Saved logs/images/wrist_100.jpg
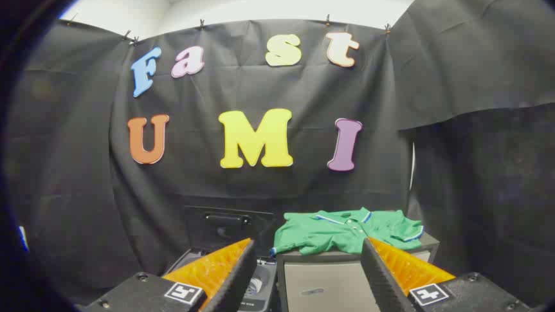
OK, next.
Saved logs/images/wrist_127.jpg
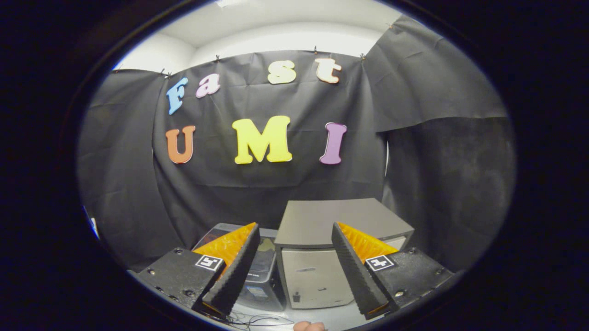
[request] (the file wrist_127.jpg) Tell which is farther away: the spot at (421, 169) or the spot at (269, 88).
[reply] spot at (269, 88)
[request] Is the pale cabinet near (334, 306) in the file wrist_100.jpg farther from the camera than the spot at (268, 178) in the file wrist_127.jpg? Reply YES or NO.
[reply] NO
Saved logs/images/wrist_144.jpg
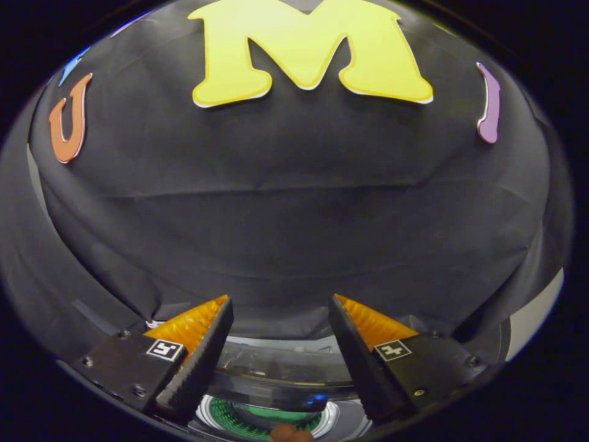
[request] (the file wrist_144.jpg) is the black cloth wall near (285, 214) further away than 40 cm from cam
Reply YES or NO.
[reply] NO
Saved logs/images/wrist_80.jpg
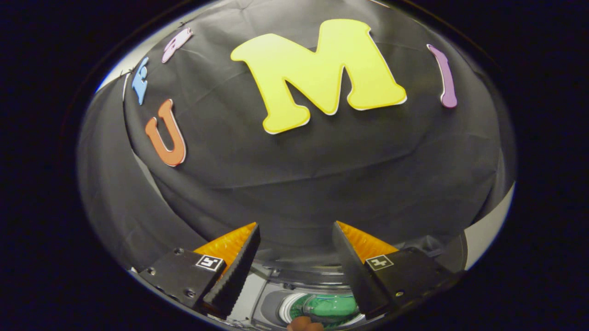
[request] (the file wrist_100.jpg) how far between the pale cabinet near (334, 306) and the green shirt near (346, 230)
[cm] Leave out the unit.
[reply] 25.8
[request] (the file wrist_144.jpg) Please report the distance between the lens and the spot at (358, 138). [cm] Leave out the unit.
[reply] 24.9
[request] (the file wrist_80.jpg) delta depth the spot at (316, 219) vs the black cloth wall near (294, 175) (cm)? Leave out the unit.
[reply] 6.4
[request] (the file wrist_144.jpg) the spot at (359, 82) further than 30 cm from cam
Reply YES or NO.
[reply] NO
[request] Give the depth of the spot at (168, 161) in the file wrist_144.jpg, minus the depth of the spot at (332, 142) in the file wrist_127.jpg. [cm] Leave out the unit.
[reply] -34.1
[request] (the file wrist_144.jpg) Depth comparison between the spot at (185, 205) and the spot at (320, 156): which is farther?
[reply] spot at (185, 205)
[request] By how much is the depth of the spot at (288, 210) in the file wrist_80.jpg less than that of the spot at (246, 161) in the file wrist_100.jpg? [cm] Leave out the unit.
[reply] 53.7
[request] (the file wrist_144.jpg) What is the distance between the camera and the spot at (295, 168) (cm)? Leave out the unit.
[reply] 27.4
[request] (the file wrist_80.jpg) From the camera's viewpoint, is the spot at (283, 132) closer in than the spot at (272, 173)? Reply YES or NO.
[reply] YES
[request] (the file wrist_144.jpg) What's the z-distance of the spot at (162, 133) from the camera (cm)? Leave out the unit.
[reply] 22.4
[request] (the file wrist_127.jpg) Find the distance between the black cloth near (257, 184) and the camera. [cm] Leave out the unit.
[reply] 61.2
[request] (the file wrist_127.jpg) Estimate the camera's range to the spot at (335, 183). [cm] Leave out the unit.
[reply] 62.9
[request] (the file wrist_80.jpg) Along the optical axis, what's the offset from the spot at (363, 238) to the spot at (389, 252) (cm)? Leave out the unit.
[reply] -2.9
